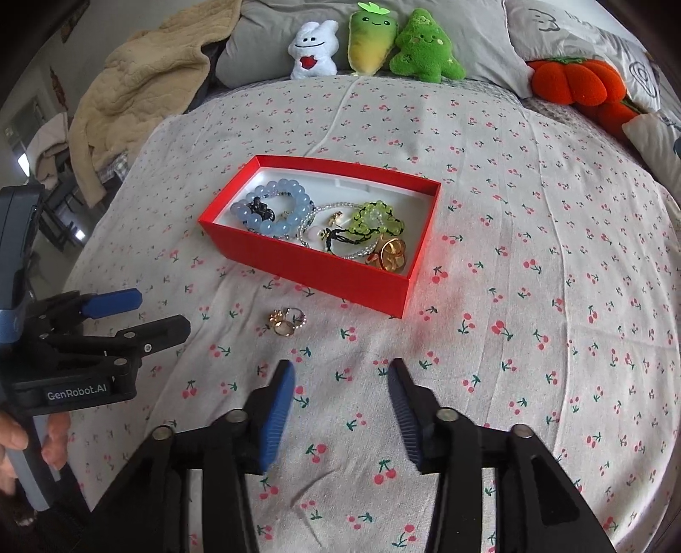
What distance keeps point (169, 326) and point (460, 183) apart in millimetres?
284

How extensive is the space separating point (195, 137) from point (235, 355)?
18.82 inches

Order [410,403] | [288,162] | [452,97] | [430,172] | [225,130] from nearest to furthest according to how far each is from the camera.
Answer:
1. [410,403]
2. [288,162]
3. [430,172]
4. [452,97]
5. [225,130]

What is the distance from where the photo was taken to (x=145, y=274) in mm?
237

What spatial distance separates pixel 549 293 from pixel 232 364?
0.265 meters

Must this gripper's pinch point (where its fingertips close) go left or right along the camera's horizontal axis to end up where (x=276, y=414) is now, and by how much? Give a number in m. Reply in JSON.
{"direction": "left", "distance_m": 0.024}

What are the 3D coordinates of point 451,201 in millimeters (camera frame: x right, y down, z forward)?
(104, -92, 220)

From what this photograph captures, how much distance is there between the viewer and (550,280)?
6.86 inches

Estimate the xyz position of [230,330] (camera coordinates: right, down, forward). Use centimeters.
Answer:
(-9.0, 2.5, 19.8)

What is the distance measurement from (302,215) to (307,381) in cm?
12.3

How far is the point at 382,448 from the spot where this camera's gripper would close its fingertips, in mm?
61

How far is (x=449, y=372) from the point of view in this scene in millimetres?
156

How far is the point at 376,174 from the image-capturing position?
0.620ft

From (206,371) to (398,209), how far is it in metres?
0.194

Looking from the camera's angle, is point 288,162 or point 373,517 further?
point 288,162

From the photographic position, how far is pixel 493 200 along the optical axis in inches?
8.64

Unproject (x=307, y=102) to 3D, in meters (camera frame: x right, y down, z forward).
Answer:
(-0.056, -0.319, 0.335)

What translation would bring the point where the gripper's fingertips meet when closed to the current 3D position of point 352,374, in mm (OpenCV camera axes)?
(6, 12, 38)

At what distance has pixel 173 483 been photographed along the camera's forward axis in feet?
0.158

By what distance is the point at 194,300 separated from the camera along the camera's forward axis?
212 mm

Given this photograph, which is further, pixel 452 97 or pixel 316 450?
pixel 452 97

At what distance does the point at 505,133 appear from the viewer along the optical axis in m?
0.254

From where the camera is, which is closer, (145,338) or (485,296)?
(145,338)

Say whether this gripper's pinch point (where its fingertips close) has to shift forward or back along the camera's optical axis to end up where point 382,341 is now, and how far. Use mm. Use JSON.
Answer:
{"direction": "forward", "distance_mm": 47}

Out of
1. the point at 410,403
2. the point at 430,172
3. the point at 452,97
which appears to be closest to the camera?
the point at 410,403

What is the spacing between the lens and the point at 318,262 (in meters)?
0.165

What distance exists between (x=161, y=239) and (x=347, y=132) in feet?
0.909
